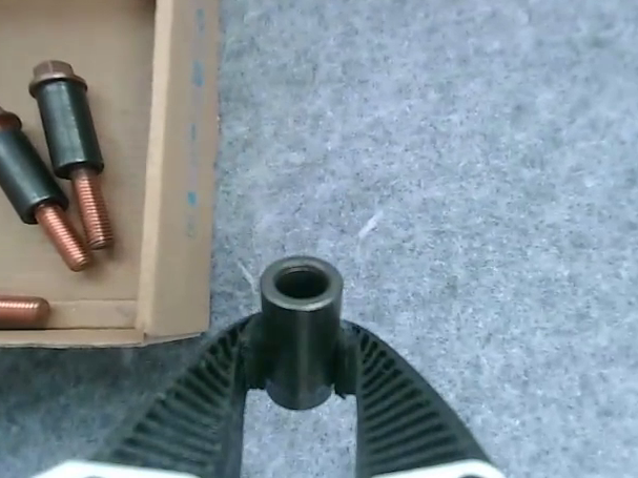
Prompt: Can you tell me which is farther away, the bare copper shaft seen at (9, 309) or the held sleeve seen at (301, 304)? Reply in plain English.
Response: The bare copper shaft is deeper.

Prompt: Find the depth of the point at (62, 200). No need to be exact. Reply in plain English.
Response: 19 centimeters or so.

Prompt: I want the depth gap: how far behind the point at (548, 296) is the point at (66, 14)? No need to be exact. Reply in plain English.
Response: Roughly 3 centimeters farther from the camera.

Prompt: What's the range from the camera to the point at (374, 125)? No need to be exact. Reply in plain English.
Response: About 19 centimeters.

